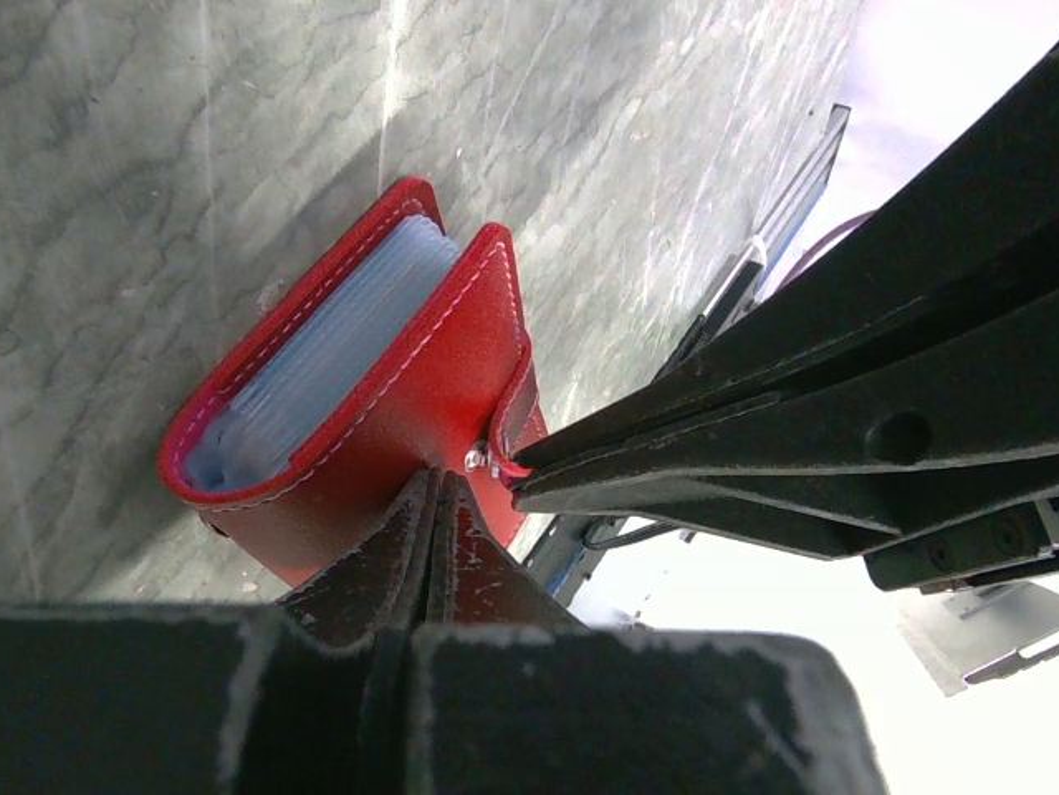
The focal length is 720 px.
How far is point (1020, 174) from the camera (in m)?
0.098
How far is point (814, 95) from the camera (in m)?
0.439
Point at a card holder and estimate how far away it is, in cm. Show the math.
Pixel: (436, 409)
Opposite edges: (260, 558), (518, 294)
Size in pixels = sqrt((518 - 260)**2 + (558 - 294)**2) = 369 px
Physical size ~ 6.9 cm
Distance = focal length * physical size / size in pixels = 720 * 6.9 / 369 = 13.5 cm
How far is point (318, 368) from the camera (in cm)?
12.6
